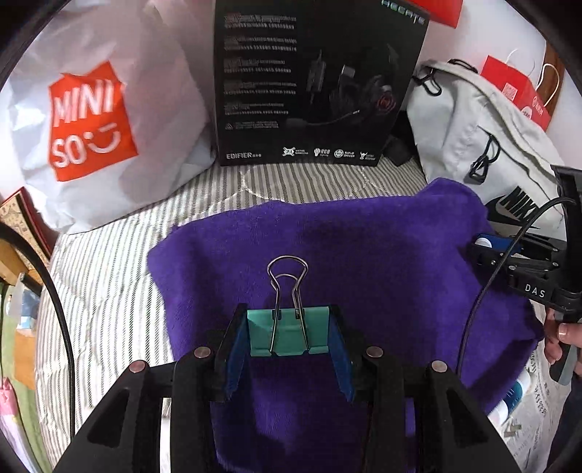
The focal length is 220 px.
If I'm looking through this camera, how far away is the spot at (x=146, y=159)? 14.4 centimeters
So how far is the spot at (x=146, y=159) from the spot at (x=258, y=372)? 18.0 centimeters
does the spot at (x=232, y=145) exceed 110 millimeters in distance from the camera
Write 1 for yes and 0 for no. 1
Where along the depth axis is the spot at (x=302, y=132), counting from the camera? 21.9 centimeters
